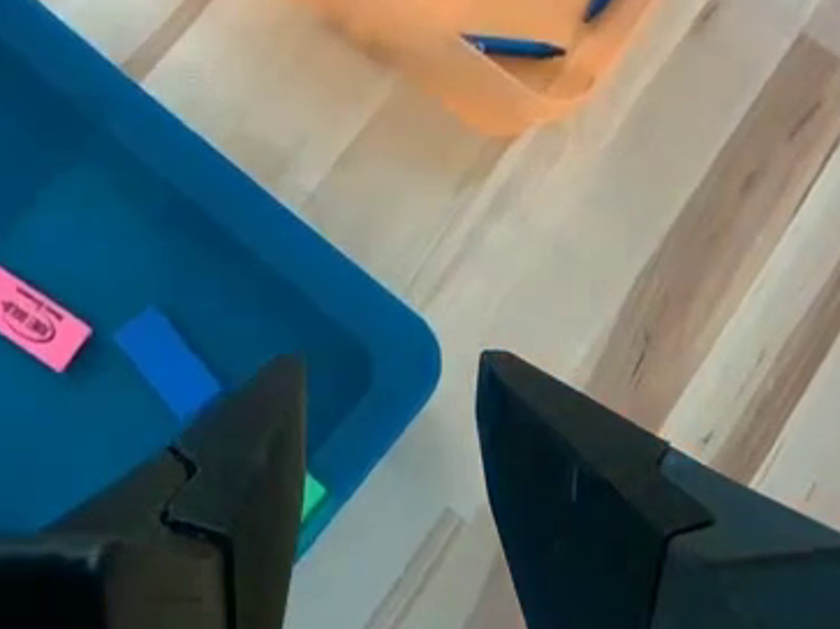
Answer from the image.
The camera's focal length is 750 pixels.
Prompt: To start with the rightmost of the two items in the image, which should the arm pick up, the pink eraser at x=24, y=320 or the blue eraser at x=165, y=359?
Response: the blue eraser

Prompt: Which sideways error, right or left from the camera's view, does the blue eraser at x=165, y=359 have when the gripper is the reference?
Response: left

